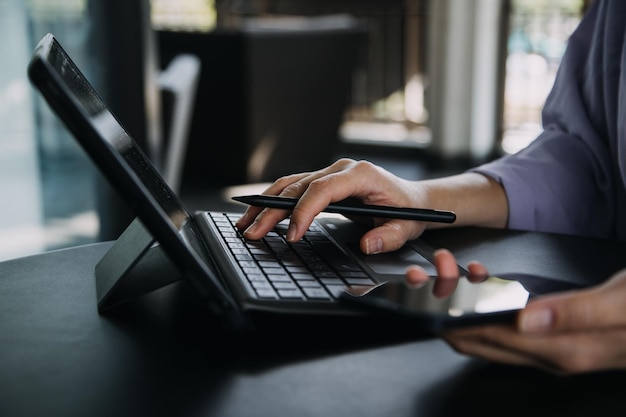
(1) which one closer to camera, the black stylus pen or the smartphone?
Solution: smartphone
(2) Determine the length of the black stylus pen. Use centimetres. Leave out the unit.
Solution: 15.1
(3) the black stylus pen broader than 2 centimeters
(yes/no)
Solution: No.
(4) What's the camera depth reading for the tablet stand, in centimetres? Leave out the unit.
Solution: 73.9
